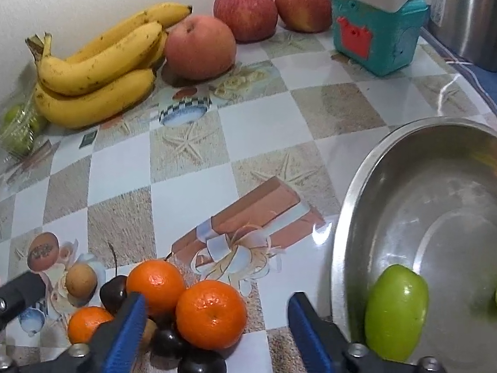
please estimate depth for the metal bowl
Measure in mm.
Answer:
145mm or so.
Would the orange located at 212,317 go between two walls 50mm apart? Answer yes or no.
Answer:
Yes
